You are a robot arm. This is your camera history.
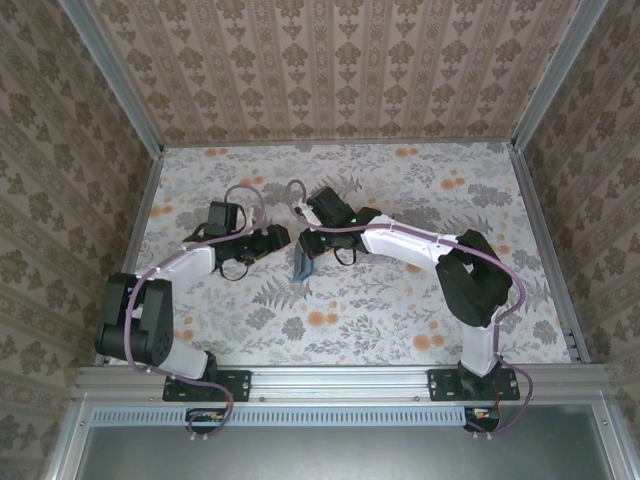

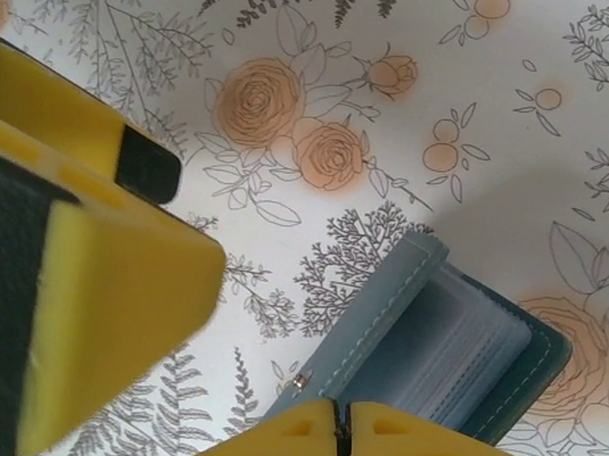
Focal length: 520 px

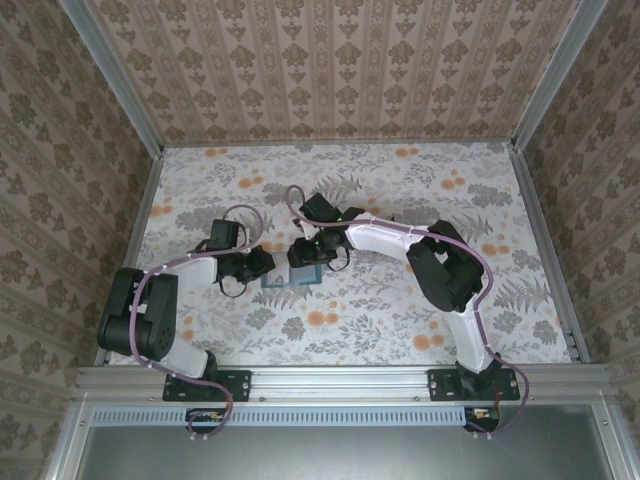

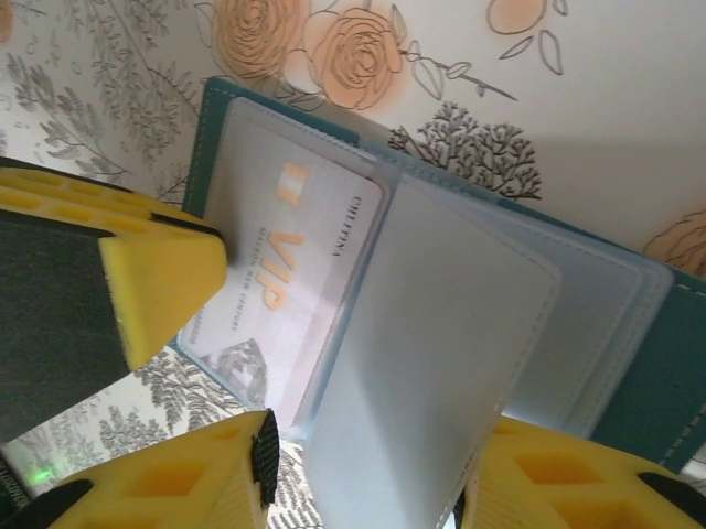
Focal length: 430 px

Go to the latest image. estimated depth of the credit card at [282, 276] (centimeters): 13.0
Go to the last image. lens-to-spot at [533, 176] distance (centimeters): 10.1
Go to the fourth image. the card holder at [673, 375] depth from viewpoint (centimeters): 8.6
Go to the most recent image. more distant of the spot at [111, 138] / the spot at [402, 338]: spot at [111, 138]
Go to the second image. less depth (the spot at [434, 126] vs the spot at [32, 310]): spot at [32, 310]
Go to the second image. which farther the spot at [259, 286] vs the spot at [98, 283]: spot at [259, 286]
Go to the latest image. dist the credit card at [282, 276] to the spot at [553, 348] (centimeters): 7.6
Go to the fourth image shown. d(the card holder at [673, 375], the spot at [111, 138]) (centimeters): 21.0
